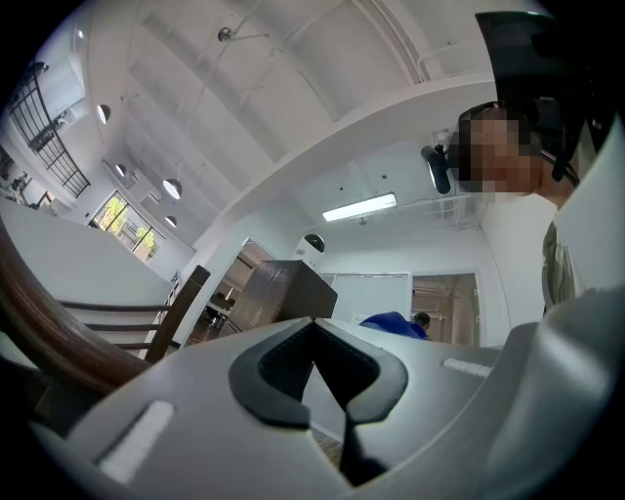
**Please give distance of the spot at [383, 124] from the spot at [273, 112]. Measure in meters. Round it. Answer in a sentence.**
It's about 2.4 metres.

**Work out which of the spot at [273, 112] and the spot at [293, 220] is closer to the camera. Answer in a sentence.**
The spot at [273, 112] sits closer.

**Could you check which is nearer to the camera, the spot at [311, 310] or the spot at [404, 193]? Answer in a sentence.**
The spot at [311, 310] is the nearer one.

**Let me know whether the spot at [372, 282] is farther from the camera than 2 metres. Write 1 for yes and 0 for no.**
1

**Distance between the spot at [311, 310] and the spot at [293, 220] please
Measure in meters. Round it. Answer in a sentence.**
My estimate is 3.7 metres.

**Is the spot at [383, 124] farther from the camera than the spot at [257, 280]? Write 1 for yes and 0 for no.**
1

